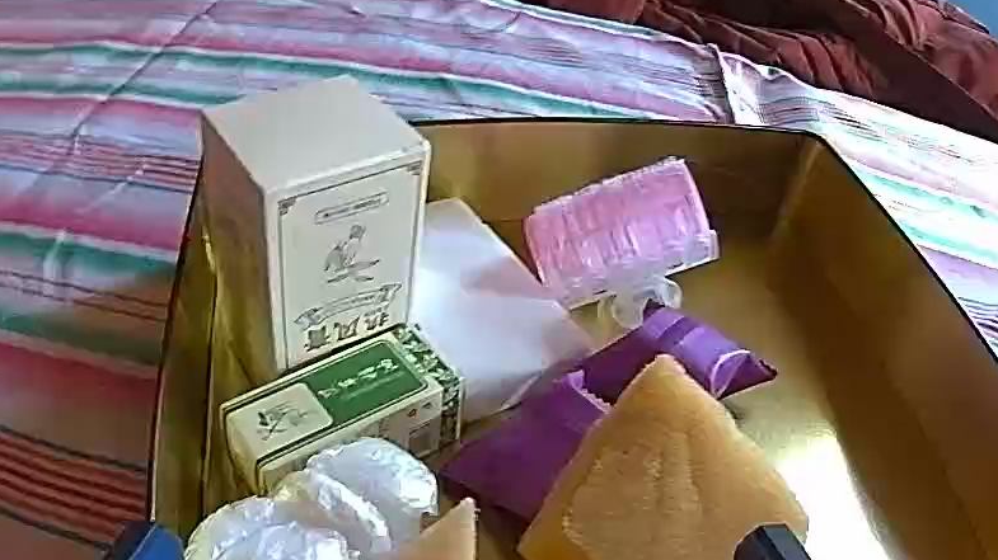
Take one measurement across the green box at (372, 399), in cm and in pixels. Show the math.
Actual size ≈ 7.3 cm
Edges: (221, 436), (458, 379)
Size in pixels = sqrt((458 - 221)^2 + (436 - 379)^2) = 244 px
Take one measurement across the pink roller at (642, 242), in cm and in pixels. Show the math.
Actual size ≈ 6.5 cm
Edges: (541, 283), (707, 217)
Size in pixels = sqrt((707 - 541)^2 + (283 - 217)^2) = 179 px
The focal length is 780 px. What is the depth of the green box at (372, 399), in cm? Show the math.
Depth = focal length * actual size / size in pixels = 780 * 7.3 / 244 = 23.3 cm
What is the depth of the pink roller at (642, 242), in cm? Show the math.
Depth = focal length * actual size / size in pixels = 780 * 6.5 / 179 = 28.3 cm
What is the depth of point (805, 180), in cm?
34.3
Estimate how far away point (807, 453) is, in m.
0.267
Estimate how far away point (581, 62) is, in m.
0.470
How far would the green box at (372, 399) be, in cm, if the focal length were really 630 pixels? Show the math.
Depth = focal length * actual size / size in pixels = 630 * 7.3 / 244 = 18.8 cm
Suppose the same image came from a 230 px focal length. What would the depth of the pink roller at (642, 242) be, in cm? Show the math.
Depth = focal length * actual size / size in pixels = 230 * 6.5 / 179 = 8.4 cm
